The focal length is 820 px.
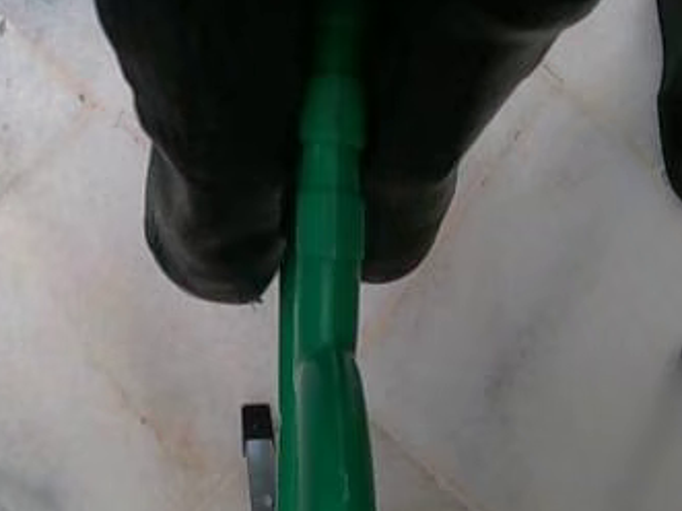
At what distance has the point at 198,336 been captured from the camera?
598mm

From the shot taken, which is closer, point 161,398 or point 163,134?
point 163,134

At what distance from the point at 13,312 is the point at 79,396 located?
0.258 ft

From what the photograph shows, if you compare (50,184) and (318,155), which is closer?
(318,155)

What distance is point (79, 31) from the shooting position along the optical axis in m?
0.59

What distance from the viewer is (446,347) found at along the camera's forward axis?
0.61 m

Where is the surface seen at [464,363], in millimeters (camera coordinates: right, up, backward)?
(92, -82, -617)

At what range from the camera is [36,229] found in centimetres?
58.8

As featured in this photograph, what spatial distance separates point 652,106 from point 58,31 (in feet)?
1.44

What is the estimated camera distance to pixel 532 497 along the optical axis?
623 millimetres

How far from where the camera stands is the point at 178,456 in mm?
595

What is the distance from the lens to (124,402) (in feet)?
1.94

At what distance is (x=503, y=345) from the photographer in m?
0.62

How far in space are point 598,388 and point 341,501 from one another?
0.60m

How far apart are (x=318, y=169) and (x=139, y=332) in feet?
1.80

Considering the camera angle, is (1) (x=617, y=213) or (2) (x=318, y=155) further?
(1) (x=617, y=213)

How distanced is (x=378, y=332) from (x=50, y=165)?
0.27 meters

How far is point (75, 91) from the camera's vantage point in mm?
591

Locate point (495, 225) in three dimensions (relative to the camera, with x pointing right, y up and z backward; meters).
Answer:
(0.114, 0.021, -0.621)

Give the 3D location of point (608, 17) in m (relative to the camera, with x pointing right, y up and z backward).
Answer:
(0.196, 0.174, -0.630)

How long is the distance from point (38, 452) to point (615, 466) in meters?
0.44
